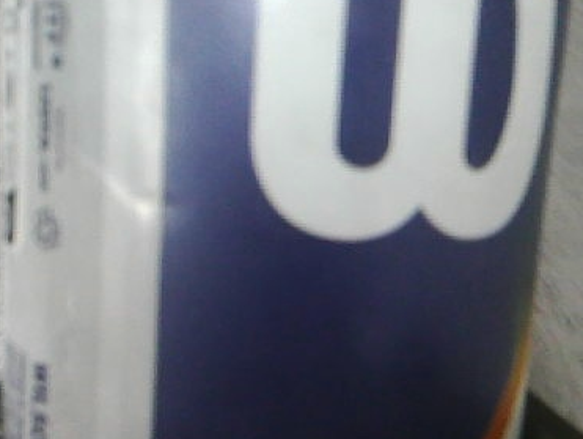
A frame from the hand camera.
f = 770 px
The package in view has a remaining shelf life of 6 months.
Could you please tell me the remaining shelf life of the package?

The package has a remaining shelf life of 6 months.

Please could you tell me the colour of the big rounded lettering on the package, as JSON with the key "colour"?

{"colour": "white"}

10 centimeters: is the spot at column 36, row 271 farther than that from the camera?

No

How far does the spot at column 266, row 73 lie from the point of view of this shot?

6.3 centimeters

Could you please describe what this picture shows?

It is a blurry close-up of a packaged item with printed lettering and small text, set against a pale, blurred background.

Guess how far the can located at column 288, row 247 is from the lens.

6.6 centimeters

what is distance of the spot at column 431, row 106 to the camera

7.0 centimeters

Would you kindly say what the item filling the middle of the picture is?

A package with a printed label

